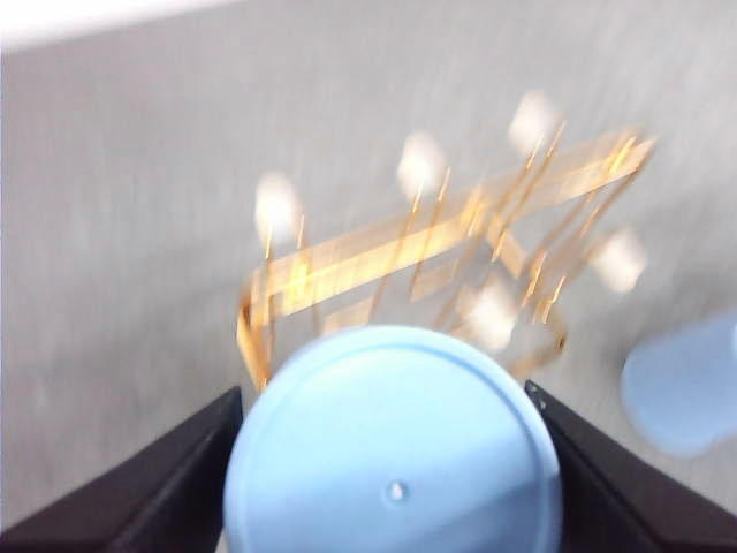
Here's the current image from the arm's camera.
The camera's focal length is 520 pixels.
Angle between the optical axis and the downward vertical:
28 degrees
